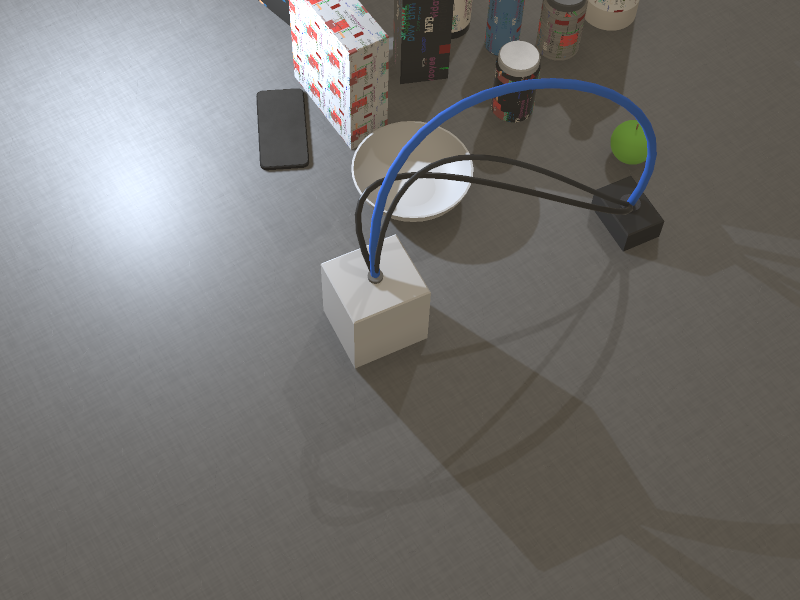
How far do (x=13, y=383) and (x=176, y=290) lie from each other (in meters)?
0.245

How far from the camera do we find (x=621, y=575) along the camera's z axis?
58.61 inches

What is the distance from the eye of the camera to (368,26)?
5.503ft

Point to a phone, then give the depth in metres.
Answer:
[282, 129], 1.830 metres

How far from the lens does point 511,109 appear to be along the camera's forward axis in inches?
71.84

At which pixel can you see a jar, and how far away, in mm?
(515, 69), 1759 mm

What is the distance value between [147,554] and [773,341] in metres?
0.862

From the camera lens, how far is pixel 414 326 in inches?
63.41

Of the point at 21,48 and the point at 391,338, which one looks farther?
the point at 21,48

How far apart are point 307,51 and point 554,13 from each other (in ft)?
1.221

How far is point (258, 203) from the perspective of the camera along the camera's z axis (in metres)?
1.768

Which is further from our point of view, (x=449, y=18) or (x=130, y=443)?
(x=449, y=18)

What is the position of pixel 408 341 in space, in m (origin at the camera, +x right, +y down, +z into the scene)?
(0.011, 0.055, 1.637)

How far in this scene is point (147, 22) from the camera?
1949 millimetres

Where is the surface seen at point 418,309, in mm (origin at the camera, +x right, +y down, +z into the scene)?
(24, 12, 1578)

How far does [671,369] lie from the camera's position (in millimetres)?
1639

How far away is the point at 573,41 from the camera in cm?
188.7

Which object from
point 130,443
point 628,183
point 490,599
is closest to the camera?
point 490,599

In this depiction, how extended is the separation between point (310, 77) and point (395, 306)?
1.510 feet
